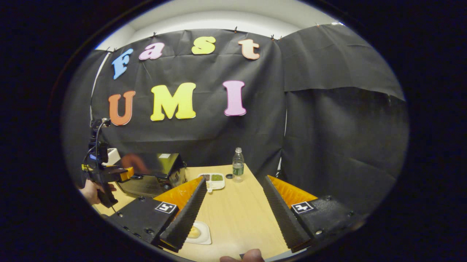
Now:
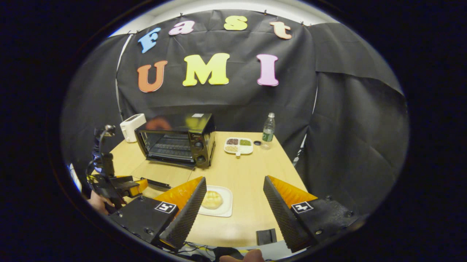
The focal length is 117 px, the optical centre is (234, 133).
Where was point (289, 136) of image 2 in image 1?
[263, 162]
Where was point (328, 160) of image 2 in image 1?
[308, 180]
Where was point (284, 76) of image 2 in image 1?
[252, 102]
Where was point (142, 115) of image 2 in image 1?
[115, 150]
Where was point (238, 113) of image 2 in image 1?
[208, 146]
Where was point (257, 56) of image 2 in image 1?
[224, 84]
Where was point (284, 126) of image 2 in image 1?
[256, 154]
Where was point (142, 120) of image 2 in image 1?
[116, 156]
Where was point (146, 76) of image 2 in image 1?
[117, 108]
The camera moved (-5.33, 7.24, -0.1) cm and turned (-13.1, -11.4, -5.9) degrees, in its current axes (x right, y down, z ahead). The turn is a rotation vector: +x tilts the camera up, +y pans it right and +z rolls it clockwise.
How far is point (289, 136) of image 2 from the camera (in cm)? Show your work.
Match in image 1: (263, 162)
Lens distortion: too large to triangulate
Estimated depth ~ 94.0 cm
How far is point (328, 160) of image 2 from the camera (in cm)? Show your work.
Match in image 1: (308, 180)
Lens distortion: too large to triangulate
Estimated depth ~ 60.6 cm
